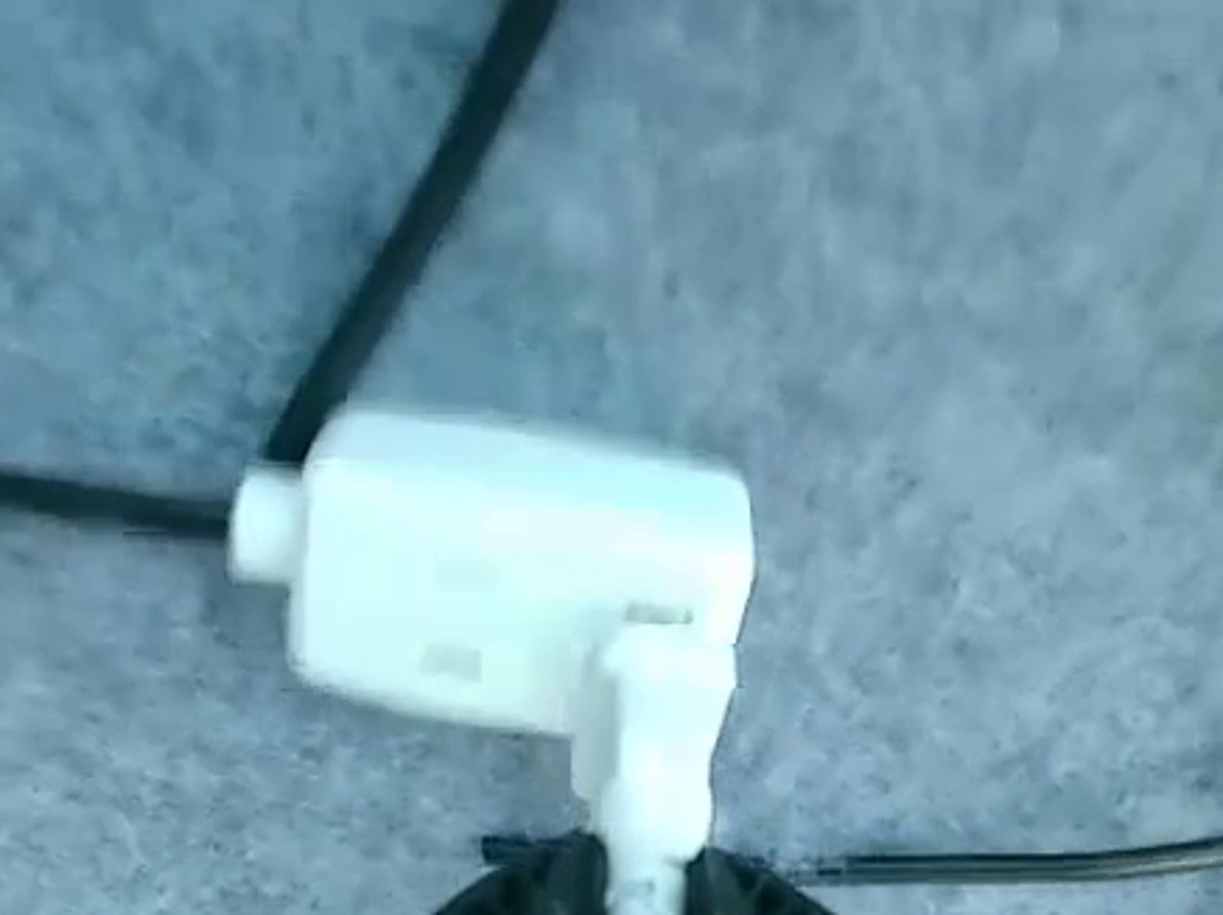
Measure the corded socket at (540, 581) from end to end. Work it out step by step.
Real size ≈ 5.5 cm
Edges: (233, 530), (743, 615)
Apparent size = √((743 − 233)² + (615 − 530)²) = 517 px
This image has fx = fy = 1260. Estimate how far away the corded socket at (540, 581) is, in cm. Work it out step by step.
Distance from the camera = focal length × real size ÷ apparent size = 1260 × 5.5 ÷ 517 = 13.4 cm
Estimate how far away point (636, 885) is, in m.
0.12
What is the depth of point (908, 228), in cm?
12.4
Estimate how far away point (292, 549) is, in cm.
13.5
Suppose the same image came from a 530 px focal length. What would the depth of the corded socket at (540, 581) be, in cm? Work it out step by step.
Distance from the camera = focal length × real size ÷ apparent size = 530 × 5.5 ÷ 517 = 5.6 cm
